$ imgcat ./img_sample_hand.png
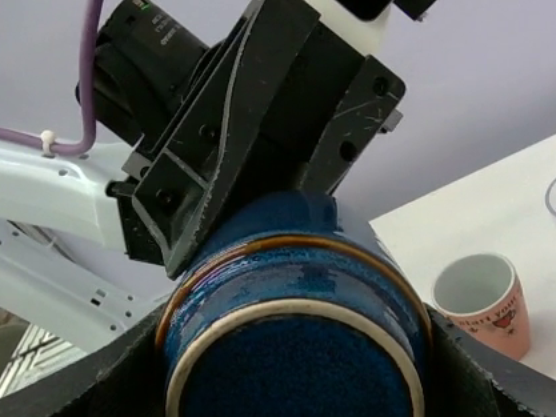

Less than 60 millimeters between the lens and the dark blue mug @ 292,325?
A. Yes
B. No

B. No

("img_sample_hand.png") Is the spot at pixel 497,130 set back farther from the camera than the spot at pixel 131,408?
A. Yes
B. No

A. Yes

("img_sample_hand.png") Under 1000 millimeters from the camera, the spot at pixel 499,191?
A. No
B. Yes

B. Yes

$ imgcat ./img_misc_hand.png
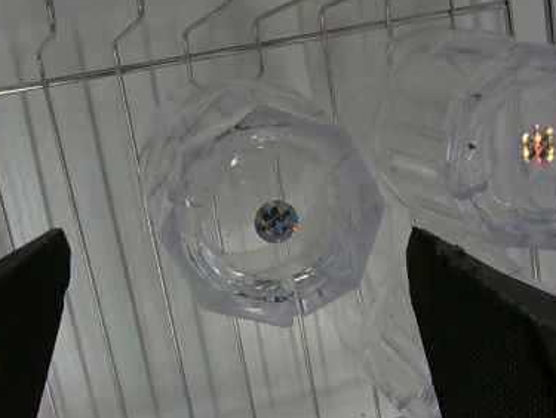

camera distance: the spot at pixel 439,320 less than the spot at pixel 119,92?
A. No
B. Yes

B. Yes

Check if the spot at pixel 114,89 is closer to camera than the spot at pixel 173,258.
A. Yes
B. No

B. No

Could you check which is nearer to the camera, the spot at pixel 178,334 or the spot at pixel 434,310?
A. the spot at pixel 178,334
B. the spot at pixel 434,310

B. the spot at pixel 434,310

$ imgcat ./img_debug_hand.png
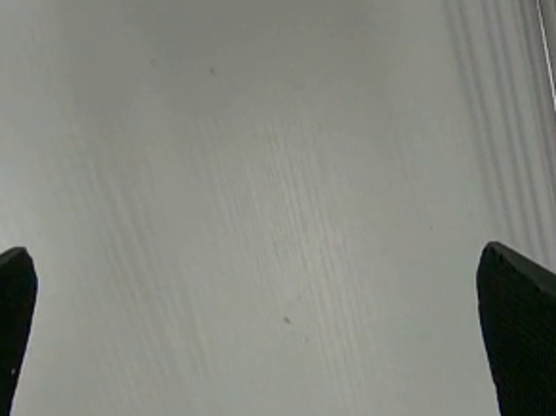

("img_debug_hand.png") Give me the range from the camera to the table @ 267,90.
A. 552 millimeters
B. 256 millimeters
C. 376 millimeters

C. 376 millimeters

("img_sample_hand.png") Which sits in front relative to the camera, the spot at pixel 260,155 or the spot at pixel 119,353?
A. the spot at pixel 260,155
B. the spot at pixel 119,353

B. the spot at pixel 119,353

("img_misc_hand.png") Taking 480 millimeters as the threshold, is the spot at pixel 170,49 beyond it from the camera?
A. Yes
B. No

B. No

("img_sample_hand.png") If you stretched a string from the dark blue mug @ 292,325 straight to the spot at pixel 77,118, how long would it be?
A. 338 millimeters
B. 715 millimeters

B. 715 millimeters

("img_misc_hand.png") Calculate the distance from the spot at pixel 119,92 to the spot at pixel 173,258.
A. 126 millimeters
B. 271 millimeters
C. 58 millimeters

A. 126 millimeters

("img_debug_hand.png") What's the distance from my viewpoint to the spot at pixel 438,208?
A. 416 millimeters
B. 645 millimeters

A. 416 millimeters

